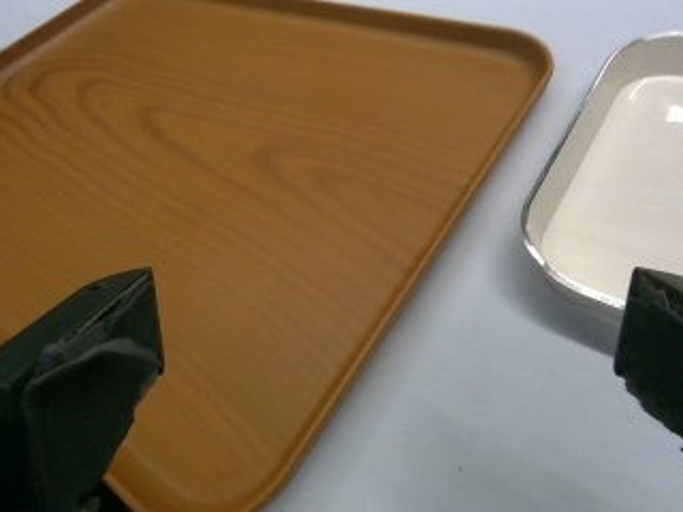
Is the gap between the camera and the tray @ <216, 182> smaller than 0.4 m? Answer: yes
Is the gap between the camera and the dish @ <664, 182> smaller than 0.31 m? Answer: yes
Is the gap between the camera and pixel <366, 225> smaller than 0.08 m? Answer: no
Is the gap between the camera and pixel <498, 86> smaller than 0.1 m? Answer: no
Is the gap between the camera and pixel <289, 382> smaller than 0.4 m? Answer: yes
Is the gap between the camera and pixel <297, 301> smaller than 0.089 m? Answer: no
